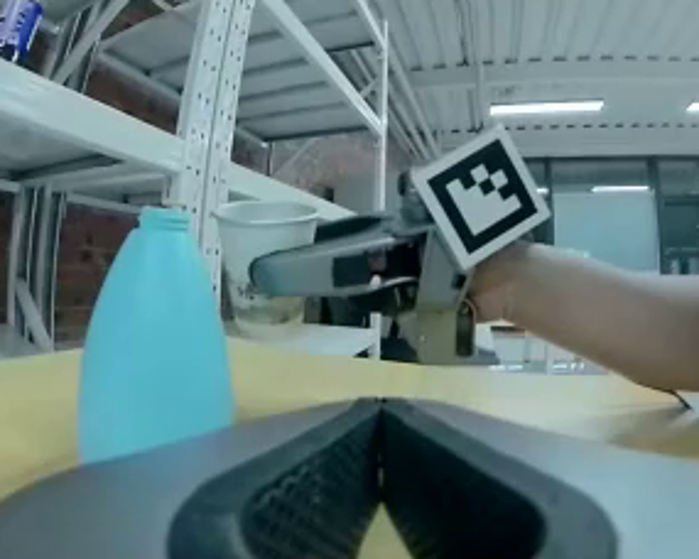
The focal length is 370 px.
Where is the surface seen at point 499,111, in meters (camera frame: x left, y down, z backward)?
(-1.554, -1.733, -3.387)

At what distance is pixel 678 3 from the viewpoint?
1.680 metres

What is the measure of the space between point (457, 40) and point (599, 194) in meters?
3.237

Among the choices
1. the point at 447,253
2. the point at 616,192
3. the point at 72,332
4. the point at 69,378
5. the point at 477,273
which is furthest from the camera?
the point at 616,192

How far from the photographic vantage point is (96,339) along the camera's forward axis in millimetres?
156

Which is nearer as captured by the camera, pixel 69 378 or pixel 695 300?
pixel 695 300

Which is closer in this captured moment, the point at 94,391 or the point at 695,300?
the point at 94,391

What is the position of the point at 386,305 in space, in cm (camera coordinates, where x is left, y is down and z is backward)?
(-2.6, 1.9, -26.9)

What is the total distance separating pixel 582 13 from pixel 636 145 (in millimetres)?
2839

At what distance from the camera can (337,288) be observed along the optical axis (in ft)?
0.767

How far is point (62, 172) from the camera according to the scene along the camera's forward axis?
23.26 inches

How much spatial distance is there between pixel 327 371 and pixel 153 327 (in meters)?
0.280

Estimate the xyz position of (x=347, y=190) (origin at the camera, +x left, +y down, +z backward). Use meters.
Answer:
(0.022, -0.595, -2.414)

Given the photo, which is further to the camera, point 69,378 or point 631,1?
point 631,1

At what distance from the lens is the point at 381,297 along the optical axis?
26.8 centimetres

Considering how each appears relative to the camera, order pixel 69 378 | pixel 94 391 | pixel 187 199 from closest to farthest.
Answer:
pixel 94 391
pixel 69 378
pixel 187 199

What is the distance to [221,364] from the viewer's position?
0.185 metres

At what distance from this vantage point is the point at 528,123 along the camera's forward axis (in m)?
4.426

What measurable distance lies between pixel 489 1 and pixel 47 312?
10.276ft

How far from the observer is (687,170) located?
149.94 inches

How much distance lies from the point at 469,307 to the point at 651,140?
574.8cm

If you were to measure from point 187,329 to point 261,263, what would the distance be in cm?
7.9

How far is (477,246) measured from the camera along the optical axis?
208 millimetres
